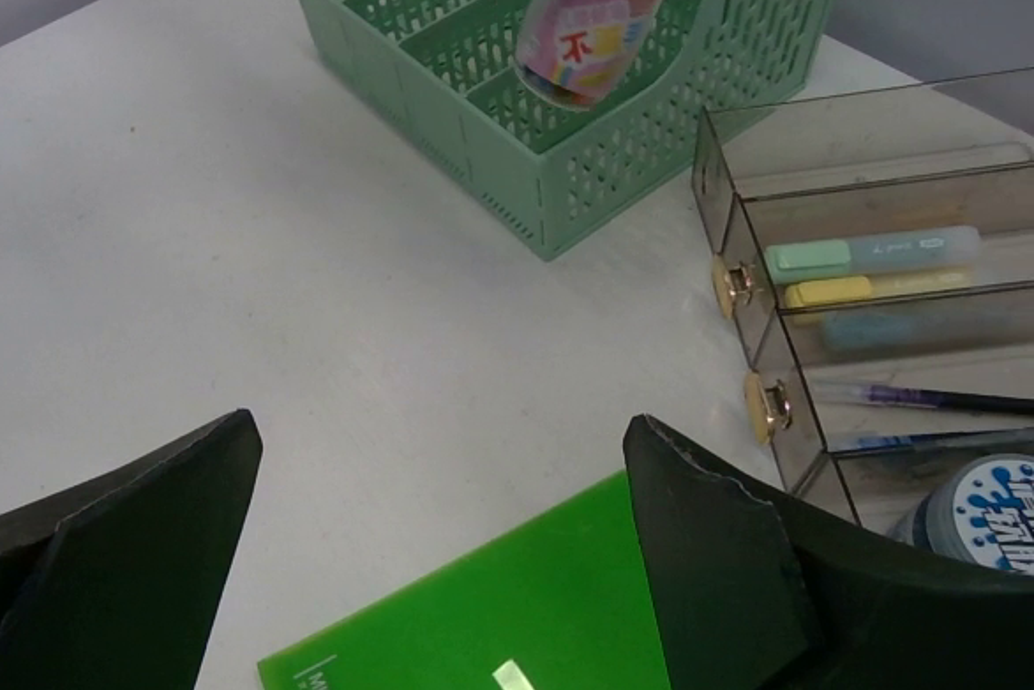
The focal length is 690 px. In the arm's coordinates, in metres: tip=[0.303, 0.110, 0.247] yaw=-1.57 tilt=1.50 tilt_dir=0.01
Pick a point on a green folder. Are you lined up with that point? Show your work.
Green folder: at (517, 657)
Spot straight below the gripper: (510, 655)
Gap right in the image ≈ 0.004 m
Gap up in the image ≈ -0.001 m
Image right, in the arm's axes = (cos(yaw), sin(yaw)) = (cos(-1.57), sin(-1.57)) = (0.001, -1.000)
Image up, in the arm's axes = (-sin(yaw), cos(yaw)) = (1.000, 0.001)
Move = gap right * image right + gap up * image up = 0.004 * (0.001, -1.000) + (-0.001) * (1.000, 0.001) = (-0.001, -0.004) m
New position = tip + move = (0.303, 0.110) + (-0.001, -0.004) = (0.302, 0.106) m
Distance to move = sqrt((-0.001)^2 + (-0.004)^2) = 0.004 m
Lined up (within 0.02 m)? 0.004 < 0.02, so yes
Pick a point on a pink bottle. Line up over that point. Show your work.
Pink bottle: at (588, 18)
Spot straight below the gripper: (510, 655)
Gap right in the image ≈ 0.051 m
Gap up in the image ≈ 0.196 m
Image right, in the arm's axes = (cos(yaw), sin(yaw)) = (cos(-1.57), sin(-1.57)) = (0.001, -1.000)
Image up, in the arm's axes = (-sin(yaw), cos(yaw)) = (1.000, 0.001)
Move = gap right * image right + gap up * image up = 0.051 * (0.001, -1.000) + 0.196 * (1.000, 0.001) = (0.196, -0.051) m
New position = tip + move = (0.303, 0.110) + (0.196, -0.051) = (0.499, 0.059) m
Distance to move = sqrt(0.196^2 + (-0.051)^2) = 0.203 m
Lined up before moving (within 0.02 m)? 0.203 >= 0.02, so no
